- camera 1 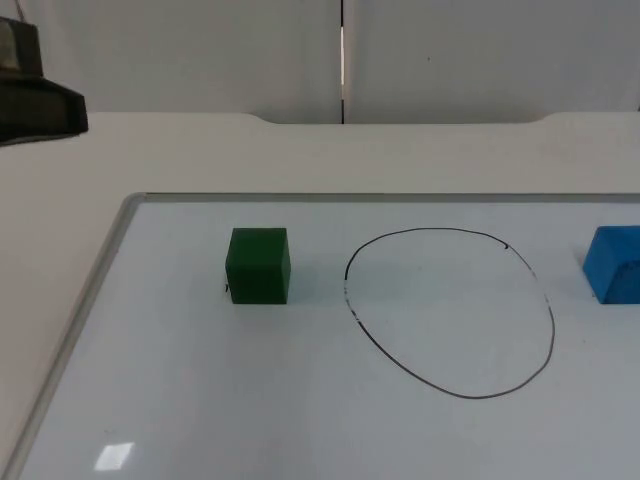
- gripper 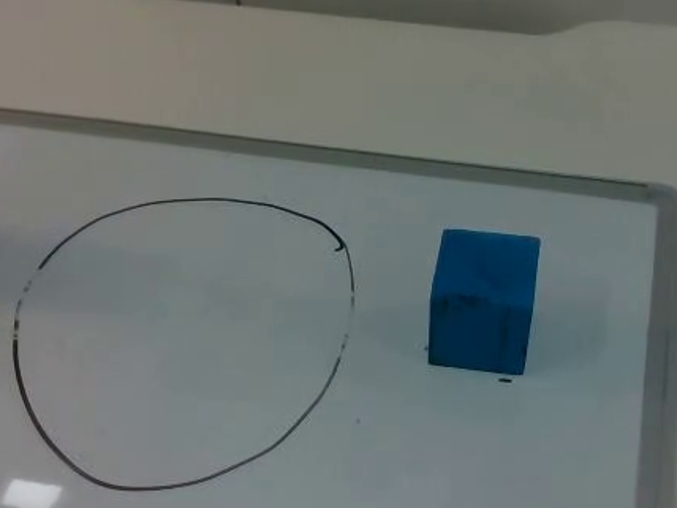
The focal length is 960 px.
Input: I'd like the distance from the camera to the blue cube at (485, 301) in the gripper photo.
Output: 44.7 cm.
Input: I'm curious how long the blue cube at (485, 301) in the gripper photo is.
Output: 6.8 cm.
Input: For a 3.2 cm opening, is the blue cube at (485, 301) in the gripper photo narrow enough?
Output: No.
